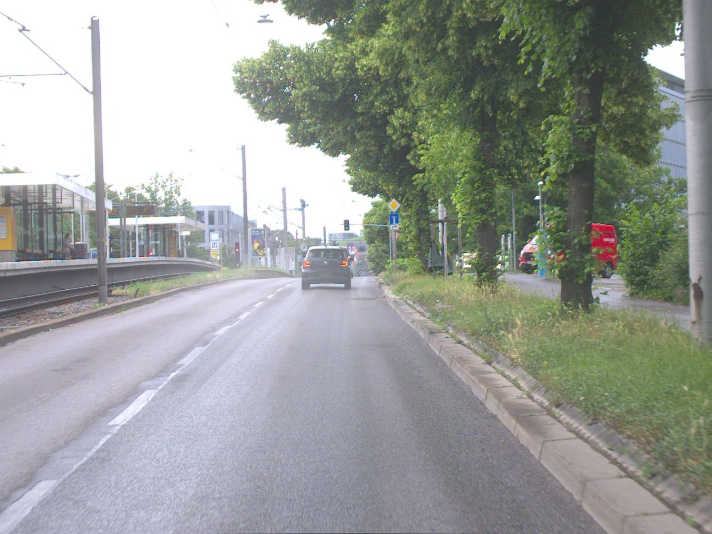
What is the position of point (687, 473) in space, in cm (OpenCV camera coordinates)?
(181, 112, 833)

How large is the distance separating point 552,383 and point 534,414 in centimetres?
131

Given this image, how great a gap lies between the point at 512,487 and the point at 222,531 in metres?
2.30

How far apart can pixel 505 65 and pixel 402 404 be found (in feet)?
53.9

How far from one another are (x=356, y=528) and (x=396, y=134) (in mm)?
41971

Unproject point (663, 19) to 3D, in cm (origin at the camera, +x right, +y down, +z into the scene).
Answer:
(413, -330, 2049)

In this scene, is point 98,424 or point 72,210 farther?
point 72,210

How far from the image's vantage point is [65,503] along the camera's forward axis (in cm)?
912

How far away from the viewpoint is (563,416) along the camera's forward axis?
1177 cm

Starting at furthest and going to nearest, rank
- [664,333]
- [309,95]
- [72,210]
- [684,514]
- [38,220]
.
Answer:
[72,210]
[38,220]
[309,95]
[664,333]
[684,514]

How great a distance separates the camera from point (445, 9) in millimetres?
28123

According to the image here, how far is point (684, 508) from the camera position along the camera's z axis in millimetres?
7796

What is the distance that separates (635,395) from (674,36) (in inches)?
487

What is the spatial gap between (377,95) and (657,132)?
2234cm

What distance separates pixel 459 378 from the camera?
1695 cm

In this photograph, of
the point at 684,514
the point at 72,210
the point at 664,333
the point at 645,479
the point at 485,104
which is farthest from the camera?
the point at 72,210

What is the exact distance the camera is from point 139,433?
1230 cm

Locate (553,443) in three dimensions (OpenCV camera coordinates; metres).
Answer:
(1.37, 1.22, 10.64)

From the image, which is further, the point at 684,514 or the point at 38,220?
the point at 38,220

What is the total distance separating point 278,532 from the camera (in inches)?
326

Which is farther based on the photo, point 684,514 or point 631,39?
point 631,39

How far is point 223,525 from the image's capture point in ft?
27.5

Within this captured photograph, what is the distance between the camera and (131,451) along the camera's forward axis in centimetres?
1128
